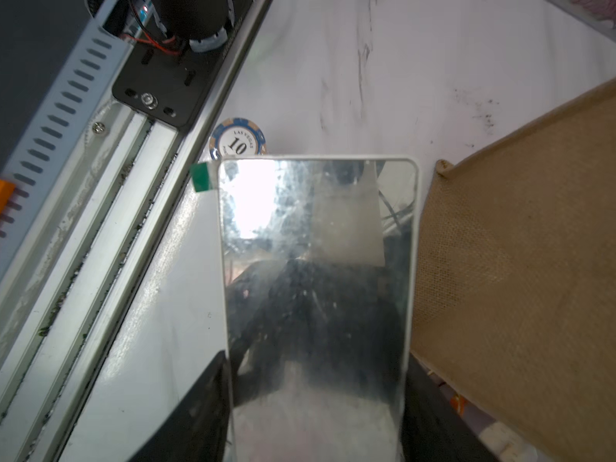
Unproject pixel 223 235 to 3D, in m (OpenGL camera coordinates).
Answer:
(-0.023, -0.001, -0.071)

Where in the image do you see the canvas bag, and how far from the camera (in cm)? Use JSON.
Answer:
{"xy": [551, 279], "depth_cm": 14.2}

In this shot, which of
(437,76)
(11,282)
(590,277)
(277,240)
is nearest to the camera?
(277,240)

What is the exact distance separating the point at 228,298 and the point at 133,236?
8.53 inches

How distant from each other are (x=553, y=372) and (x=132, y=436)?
0.296 metres

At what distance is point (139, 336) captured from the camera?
22.7cm

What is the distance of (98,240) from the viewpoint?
0.229 meters

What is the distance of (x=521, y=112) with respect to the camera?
0.289m

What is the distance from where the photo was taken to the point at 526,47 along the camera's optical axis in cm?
29.6

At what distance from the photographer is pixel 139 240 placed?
23.3 cm

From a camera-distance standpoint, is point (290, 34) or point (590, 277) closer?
point (590, 277)

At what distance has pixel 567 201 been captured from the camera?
0.140m

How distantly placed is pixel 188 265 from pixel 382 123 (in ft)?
0.761

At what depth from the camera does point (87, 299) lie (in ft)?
0.740

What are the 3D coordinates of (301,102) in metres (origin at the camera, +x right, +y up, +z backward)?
(-0.007, 0.122, -0.258)

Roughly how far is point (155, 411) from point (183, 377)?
0.106 ft

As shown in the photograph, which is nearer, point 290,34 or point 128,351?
point 128,351

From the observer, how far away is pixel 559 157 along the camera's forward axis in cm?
14.7

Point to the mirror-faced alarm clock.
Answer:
[318,260]
